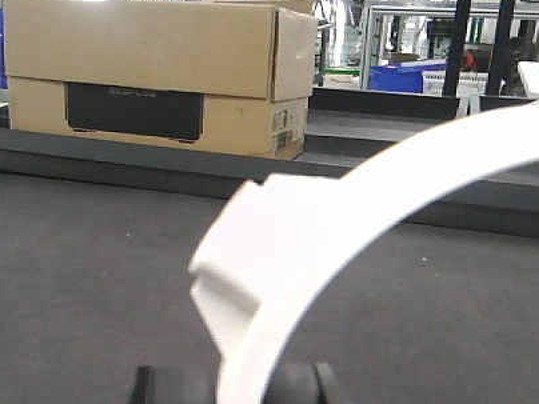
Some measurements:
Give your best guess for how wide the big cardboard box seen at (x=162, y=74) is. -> 216 millimetres
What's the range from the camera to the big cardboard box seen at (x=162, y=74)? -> 1006 millimetres
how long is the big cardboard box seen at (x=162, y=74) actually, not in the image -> 509 millimetres
